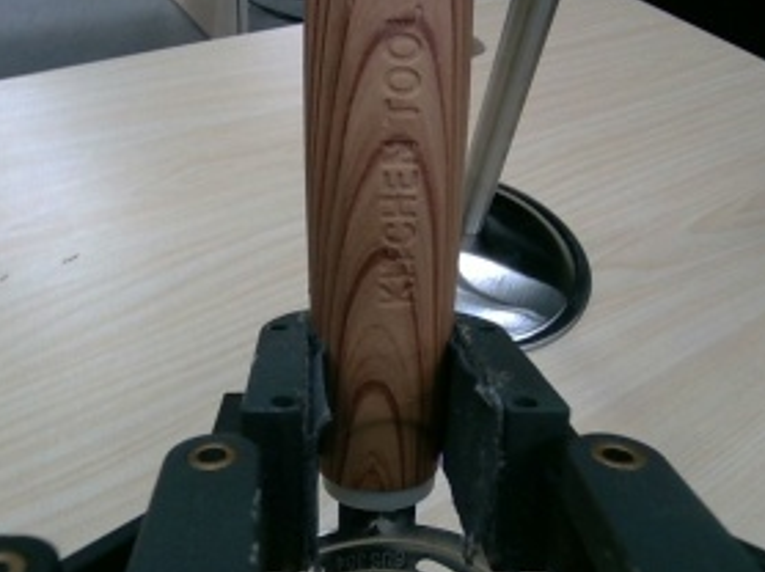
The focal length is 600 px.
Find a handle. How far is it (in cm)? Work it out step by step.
Pixel: (383, 237)
Edge pixels: (309, 247), (458, 247)
Size in pixels = 458 - 309 = 149 px
True size ≈ 2.3 cm
Distance = focal length · true size / size in pixels = 600 · 2.3 / 149 = 9.3 cm
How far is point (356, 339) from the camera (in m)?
0.094
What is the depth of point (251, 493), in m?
0.065
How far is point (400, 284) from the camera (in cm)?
9.2
